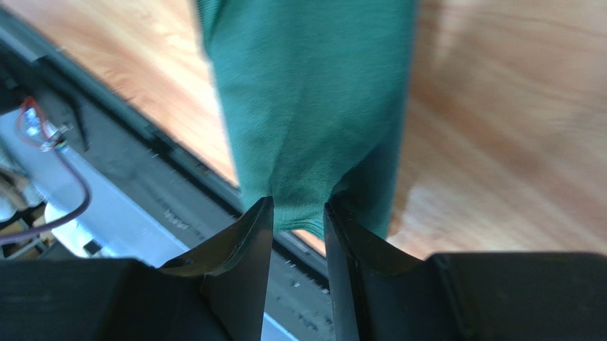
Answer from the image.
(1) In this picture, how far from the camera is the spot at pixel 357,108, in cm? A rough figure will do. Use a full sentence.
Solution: Looking through the camera, the spot at pixel 357,108 is about 12 centimeters away.
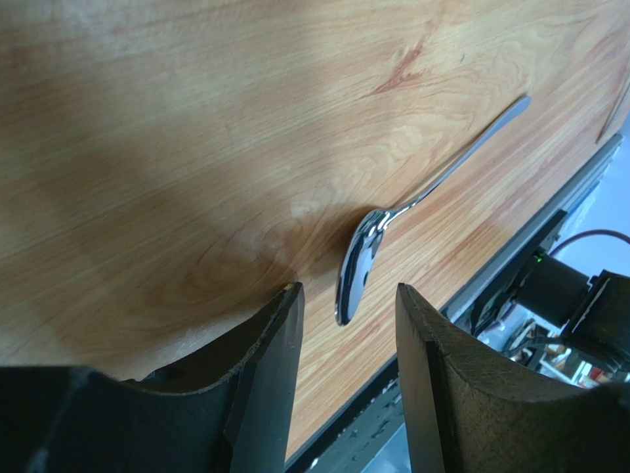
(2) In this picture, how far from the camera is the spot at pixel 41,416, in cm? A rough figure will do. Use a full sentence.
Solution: Looking through the camera, the spot at pixel 41,416 is about 3 centimeters away.
